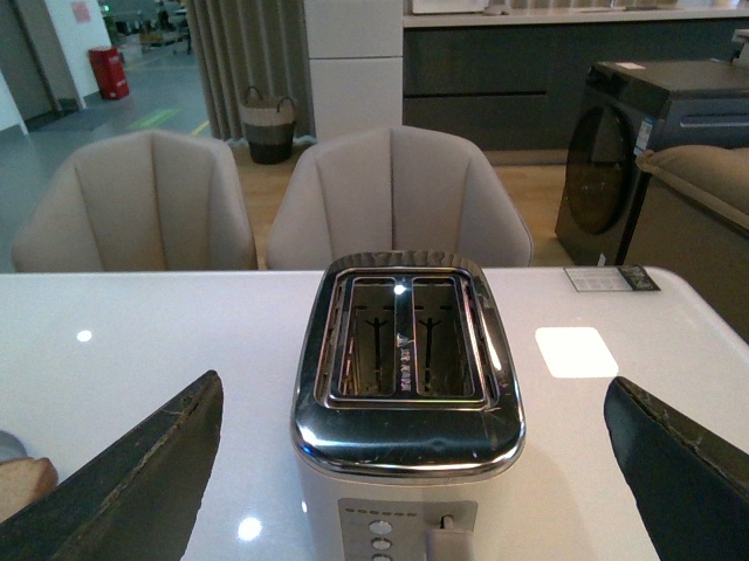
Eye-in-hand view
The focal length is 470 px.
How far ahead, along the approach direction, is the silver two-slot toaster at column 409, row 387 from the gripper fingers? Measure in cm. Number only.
15.5

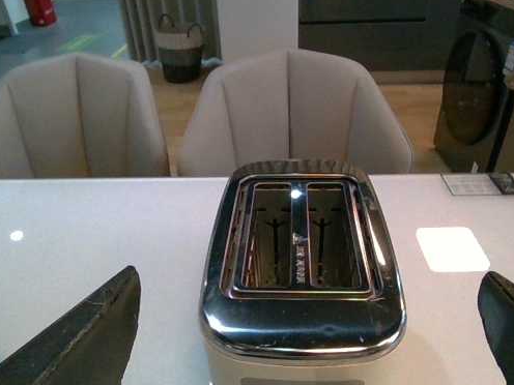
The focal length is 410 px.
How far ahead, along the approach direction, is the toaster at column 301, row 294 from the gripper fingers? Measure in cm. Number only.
14.0

